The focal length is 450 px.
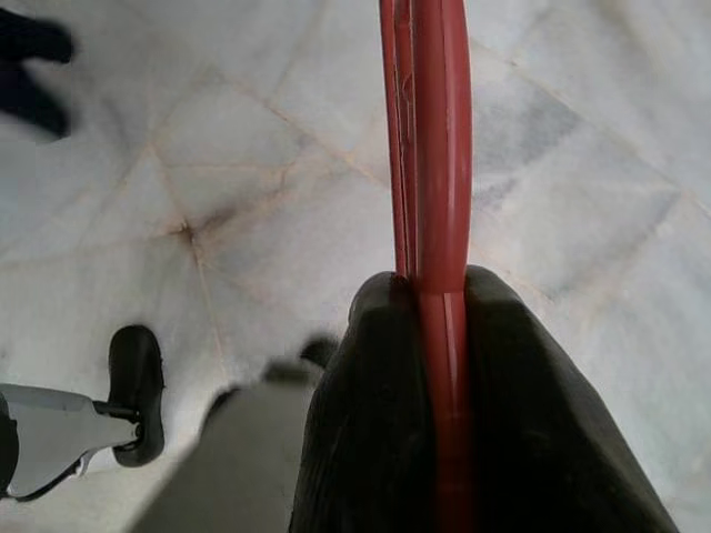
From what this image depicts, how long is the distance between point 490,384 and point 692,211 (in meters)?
0.79

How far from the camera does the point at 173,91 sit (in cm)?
63.5

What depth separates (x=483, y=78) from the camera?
65.8cm

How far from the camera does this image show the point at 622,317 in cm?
65.9

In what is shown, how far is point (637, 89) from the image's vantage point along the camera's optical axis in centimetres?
67.4

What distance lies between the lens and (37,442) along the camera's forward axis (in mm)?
383

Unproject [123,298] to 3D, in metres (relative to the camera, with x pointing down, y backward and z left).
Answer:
(0.050, -0.625, 0.324)

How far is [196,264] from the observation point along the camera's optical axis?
0.63 meters

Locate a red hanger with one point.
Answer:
(428, 133)

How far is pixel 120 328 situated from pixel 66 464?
8.99 inches

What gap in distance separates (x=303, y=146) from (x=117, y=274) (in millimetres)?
319

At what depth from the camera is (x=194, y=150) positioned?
63.4 centimetres

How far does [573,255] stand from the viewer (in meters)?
0.66

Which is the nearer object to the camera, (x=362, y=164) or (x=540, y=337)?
(x=540, y=337)

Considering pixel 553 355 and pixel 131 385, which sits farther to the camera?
pixel 131 385

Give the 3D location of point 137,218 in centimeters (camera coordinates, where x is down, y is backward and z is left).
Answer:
(-6.2, -62.8, 30.7)

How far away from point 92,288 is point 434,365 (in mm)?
675
